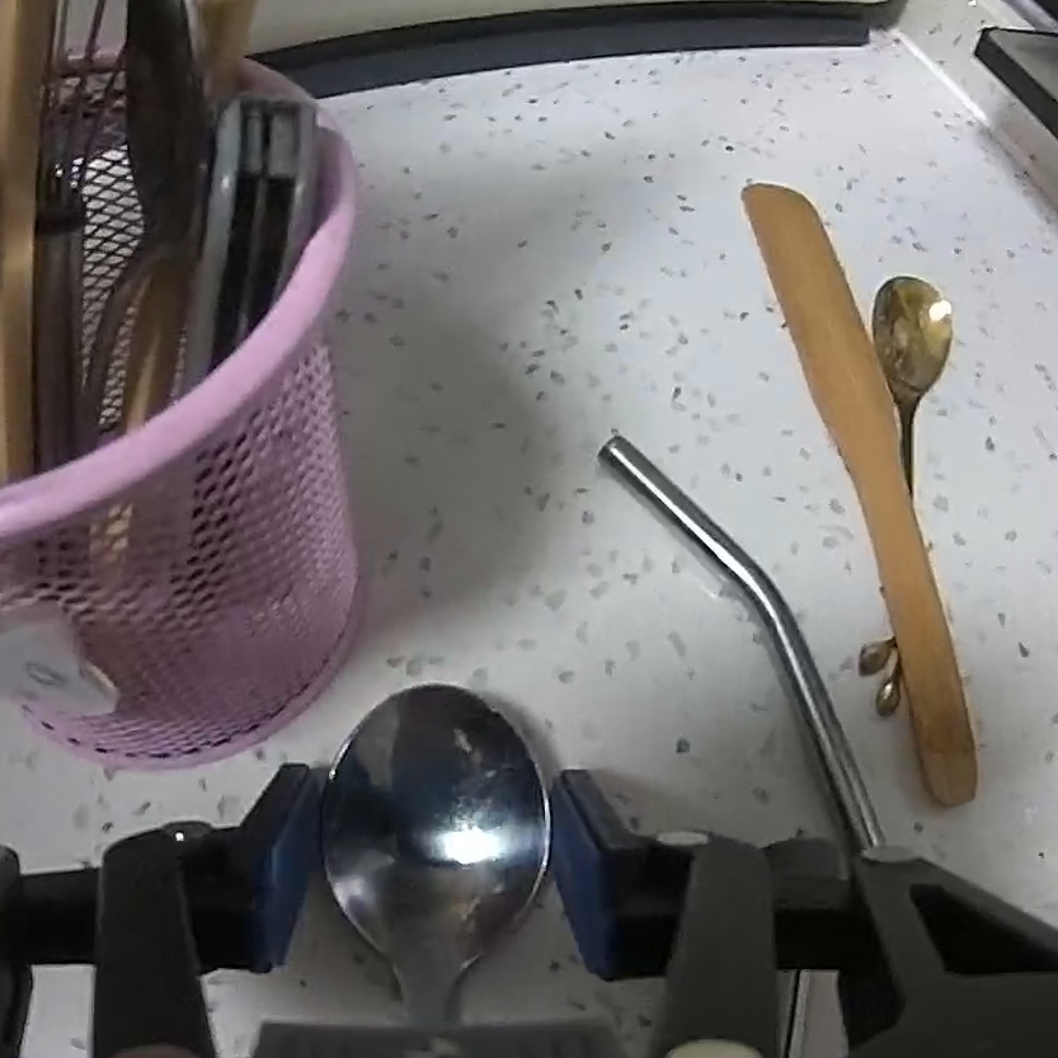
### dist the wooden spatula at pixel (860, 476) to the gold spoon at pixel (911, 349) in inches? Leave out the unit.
1.7

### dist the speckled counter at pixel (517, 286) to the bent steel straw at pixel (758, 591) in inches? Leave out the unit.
3.9

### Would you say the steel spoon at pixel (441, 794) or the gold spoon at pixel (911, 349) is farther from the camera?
gold spoon

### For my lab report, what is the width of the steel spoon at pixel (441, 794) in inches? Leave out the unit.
1.5

